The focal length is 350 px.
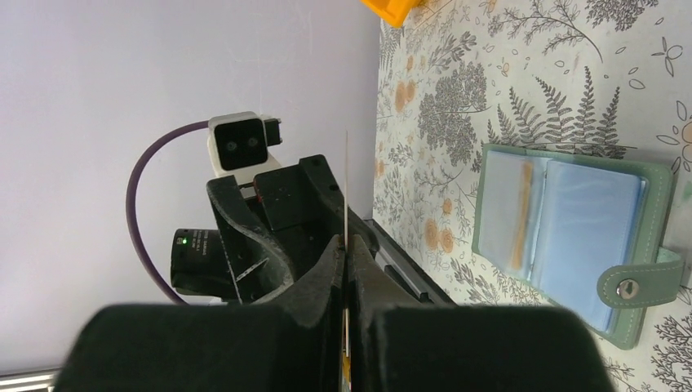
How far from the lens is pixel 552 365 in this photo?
30 mm

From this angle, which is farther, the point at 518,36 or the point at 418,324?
the point at 518,36

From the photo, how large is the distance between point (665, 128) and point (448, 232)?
0.240 meters

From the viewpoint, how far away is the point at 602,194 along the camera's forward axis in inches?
7.93

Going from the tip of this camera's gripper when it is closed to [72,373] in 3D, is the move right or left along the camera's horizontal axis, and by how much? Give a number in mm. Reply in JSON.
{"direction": "left", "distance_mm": 23}

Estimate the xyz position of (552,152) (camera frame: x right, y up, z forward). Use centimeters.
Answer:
(14.2, 3.3, 24.5)

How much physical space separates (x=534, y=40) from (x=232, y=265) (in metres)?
0.275

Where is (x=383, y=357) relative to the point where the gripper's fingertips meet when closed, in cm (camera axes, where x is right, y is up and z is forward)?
(0.4, 0.4, -11.7)

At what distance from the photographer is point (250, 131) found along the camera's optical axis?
0.963 feet

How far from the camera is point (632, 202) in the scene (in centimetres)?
18.5

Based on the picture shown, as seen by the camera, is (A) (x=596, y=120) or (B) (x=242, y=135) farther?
(B) (x=242, y=135)

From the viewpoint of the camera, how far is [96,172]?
654 mm

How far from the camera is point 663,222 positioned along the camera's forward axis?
0.178m

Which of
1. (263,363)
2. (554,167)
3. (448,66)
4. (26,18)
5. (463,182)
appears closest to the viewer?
(263,363)

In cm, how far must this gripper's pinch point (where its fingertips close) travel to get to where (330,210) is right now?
10.5

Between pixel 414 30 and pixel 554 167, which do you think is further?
pixel 414 30

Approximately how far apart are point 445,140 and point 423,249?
150 mm

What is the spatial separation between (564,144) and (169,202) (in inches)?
26.70

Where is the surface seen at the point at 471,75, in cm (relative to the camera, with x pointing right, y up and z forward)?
(12.0, 12.2, 34.5)

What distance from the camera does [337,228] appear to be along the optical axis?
0.247 m

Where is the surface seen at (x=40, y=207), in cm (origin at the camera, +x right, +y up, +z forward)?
(-57.3, -1.3, 64.7)

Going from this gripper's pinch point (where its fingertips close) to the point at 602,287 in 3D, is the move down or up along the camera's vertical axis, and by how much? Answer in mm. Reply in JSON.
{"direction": "down", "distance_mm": 24}

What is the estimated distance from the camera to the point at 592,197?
0.209 metres

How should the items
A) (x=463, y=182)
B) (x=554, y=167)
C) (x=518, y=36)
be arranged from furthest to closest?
(x=463, y=182) > (x=518, y=36) > (x=554, y=167)

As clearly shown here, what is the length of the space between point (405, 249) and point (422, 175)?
0.124 m

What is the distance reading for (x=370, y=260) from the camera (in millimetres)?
111

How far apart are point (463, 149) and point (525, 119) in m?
0.094
